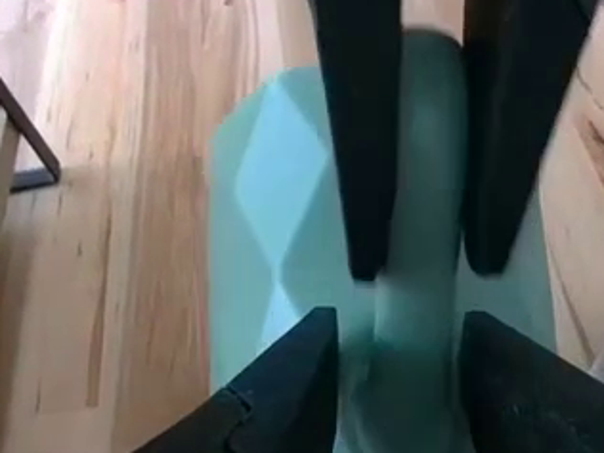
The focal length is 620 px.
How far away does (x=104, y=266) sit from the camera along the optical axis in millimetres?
280

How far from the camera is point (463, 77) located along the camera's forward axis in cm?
9.7

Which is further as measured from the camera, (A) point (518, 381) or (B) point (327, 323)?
(B) point (327, 323)

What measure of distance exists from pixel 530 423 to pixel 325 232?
0.052 meters

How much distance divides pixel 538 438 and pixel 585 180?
22.4cm

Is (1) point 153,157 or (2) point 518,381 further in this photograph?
(1) point 153,157

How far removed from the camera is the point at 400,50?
0.082 metres

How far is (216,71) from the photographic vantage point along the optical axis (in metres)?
0.339

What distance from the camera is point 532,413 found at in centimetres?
7.2

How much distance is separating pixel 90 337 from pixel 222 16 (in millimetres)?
201

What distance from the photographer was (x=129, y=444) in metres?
0.235

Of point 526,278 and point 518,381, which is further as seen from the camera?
point 526,278

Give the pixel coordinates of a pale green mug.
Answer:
(272, 171)

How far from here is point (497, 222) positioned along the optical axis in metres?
0.087

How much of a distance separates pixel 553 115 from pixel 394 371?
0.044 meters

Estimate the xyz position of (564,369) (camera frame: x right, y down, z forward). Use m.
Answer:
(0.034, 0.019, 0.078)

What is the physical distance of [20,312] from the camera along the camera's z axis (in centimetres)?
27.4

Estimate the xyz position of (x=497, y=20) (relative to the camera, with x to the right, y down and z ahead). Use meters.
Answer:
(0.027, -0.028, 0.084)
